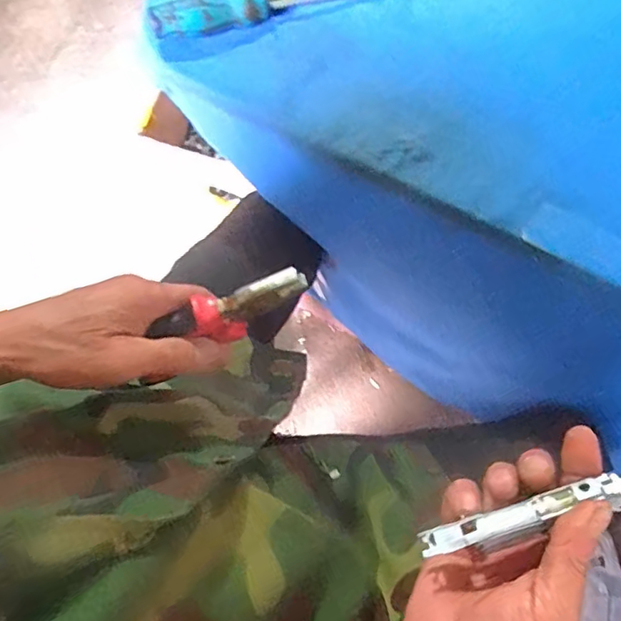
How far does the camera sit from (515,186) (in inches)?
17.99

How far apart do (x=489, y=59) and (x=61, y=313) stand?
435 millimetres

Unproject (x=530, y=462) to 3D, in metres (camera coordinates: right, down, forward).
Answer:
(0.125, 0.086, 0.291)

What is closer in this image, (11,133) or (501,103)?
(501,103)

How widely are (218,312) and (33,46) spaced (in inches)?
57.72

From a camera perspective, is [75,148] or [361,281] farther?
[75,148]

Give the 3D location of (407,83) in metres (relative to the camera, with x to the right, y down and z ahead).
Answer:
(0.092, -0.206, 0.515)

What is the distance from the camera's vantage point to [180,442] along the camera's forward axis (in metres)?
0.39

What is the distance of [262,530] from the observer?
34.8 centimetres

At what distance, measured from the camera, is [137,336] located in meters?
0.35

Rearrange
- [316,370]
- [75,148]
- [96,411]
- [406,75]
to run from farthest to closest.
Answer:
[75,148]
[316,370]
[406,75]
[96,411]

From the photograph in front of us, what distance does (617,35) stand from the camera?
523 millimetres

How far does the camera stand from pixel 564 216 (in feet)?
1.44

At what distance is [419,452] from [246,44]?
42.6 cm

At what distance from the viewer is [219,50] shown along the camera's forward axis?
540 mm

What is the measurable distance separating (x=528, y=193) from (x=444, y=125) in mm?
98

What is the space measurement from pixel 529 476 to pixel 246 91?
409 mm

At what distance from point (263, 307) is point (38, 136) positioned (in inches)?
46.15

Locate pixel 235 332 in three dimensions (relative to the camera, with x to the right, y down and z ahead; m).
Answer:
(-0.051, 0.017, 0.390)

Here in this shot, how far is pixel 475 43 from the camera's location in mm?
529

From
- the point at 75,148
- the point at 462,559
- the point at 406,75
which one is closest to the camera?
the point at 462,559

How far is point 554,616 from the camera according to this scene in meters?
0.24

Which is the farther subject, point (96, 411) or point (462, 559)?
point (96, 411)
